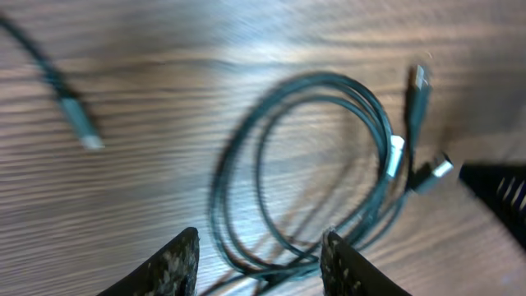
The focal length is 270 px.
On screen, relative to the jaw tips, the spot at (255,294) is lower.
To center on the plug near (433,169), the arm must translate right.
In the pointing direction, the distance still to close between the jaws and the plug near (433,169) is 105 millimetres.
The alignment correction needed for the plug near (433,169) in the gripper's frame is 130 millimetres to the right and 31 millimetres down.
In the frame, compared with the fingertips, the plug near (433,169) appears higher.
